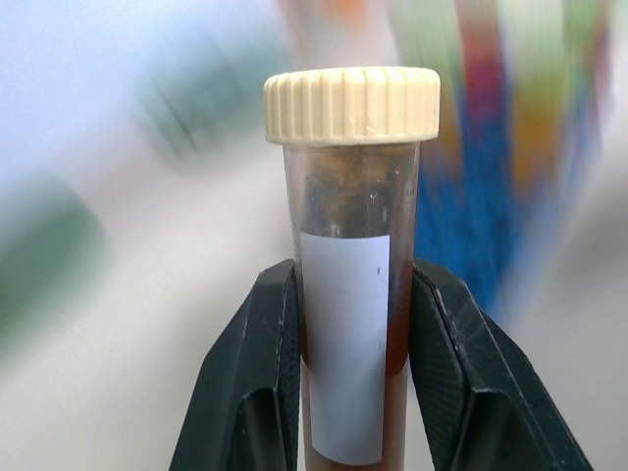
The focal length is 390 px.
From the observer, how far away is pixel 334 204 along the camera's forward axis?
0.230 feet

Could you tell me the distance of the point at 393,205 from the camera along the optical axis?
0.232ft

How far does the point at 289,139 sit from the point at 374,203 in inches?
0.74

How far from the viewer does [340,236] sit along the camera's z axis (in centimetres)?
7.1

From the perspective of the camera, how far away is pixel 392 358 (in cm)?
8.0

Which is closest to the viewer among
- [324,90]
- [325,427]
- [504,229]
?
[324,90]

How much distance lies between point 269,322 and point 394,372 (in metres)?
0.032

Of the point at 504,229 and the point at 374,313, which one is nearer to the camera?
the point at 374,313

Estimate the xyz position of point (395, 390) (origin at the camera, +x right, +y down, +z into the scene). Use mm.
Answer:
(17, 33, 83)

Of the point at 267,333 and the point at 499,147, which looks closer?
the point at 267,333

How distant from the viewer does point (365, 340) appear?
2.99 inches

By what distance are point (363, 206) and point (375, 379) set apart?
0.036 metres

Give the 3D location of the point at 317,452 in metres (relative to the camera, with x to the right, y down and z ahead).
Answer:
(0.001, 0.050, 0.089)

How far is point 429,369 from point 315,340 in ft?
0.075

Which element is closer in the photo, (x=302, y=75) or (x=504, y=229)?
(x=302, y=75)

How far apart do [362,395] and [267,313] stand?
0.029 meters

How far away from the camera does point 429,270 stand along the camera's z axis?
0.081 m

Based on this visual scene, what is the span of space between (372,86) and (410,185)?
0.064 ft

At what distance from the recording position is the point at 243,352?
6.2 centimetres

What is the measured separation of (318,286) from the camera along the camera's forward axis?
2.97 inches

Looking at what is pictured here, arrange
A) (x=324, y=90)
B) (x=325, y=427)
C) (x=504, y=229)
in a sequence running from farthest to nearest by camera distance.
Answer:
(x=504, y=229) → (x=325, y=427) → (x=324, y=90)

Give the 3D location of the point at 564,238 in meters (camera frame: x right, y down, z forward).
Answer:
(0.150, 0.002, 0.231)

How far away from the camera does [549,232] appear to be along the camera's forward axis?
0.775 feet
